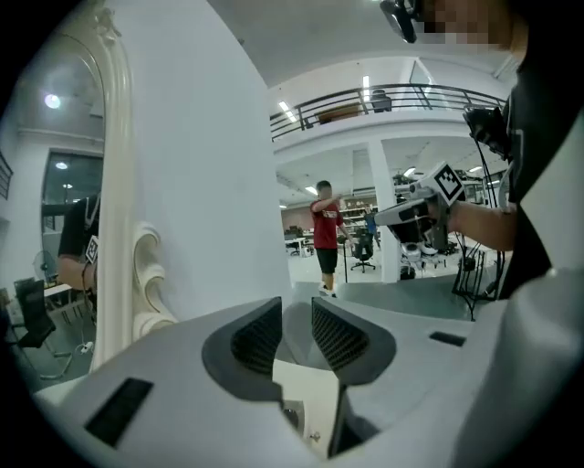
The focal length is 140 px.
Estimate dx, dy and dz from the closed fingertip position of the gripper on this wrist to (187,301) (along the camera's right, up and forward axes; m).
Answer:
(-0.228, -0.089, 0.112)

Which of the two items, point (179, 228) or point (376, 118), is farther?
point (376, 118)

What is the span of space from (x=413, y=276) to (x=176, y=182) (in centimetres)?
298.5

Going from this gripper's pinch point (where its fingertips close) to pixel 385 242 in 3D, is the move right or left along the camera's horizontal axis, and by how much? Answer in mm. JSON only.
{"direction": "right", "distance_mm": 1461}

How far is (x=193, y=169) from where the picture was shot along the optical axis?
260 mm

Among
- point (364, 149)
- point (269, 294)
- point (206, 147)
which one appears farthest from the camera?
point (364, 149)

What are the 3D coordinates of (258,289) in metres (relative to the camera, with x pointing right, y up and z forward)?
(-0.124, -0.197, 0.443)

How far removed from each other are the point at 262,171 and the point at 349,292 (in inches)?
88.55

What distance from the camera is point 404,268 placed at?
2005mm

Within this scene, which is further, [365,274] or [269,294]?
[365,274]

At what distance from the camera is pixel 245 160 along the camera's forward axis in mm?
432

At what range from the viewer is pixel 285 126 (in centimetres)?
263.2

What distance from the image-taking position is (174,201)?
0.22m

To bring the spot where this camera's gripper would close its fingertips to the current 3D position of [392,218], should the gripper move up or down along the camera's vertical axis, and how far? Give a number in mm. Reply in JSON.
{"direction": "up", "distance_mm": 78}

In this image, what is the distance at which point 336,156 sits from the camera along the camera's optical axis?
2.58 meters

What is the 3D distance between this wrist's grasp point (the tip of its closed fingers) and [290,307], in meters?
0.57

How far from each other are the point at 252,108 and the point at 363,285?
2.66 meters

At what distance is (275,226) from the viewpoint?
0.59 m

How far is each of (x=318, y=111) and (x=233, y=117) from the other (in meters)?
3.15

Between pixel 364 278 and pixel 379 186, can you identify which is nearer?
pixel 379 186

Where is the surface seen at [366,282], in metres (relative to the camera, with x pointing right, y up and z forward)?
(1.293, -0.926, 2.255)

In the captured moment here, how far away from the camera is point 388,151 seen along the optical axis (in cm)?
226.8

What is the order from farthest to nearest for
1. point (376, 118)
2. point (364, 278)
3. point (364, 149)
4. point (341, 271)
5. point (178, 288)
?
point (341, 271), point (364, 278), point (364, 149), point (376, 118), point (178, 288)

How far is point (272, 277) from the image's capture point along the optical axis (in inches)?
20.69

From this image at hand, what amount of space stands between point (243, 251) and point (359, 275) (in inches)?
125.47

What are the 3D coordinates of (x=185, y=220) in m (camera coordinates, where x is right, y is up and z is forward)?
(-0.228, 0.023, 0.243)

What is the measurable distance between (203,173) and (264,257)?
33.5cm
